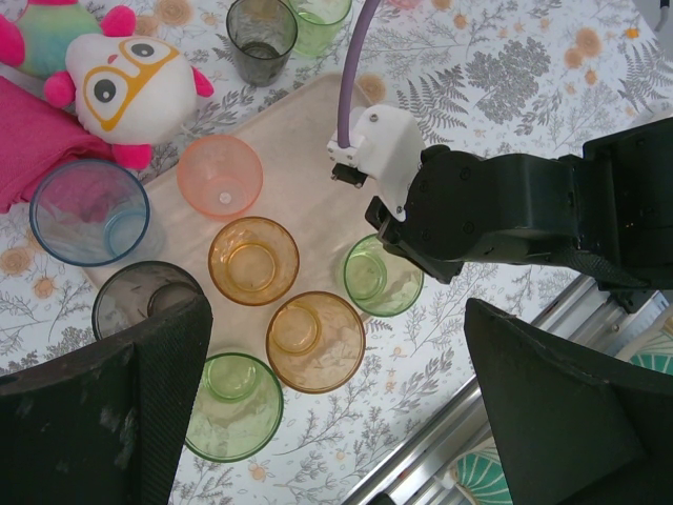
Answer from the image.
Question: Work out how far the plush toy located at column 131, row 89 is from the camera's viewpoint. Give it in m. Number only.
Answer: 0.383

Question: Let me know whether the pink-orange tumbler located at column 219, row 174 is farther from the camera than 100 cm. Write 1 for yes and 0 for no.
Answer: 0

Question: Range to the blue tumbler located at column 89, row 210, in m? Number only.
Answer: 0.400

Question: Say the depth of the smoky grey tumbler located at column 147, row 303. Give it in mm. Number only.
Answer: 431

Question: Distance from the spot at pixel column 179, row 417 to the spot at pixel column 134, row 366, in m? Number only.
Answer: 0.035

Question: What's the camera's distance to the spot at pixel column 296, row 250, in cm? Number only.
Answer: 39.1

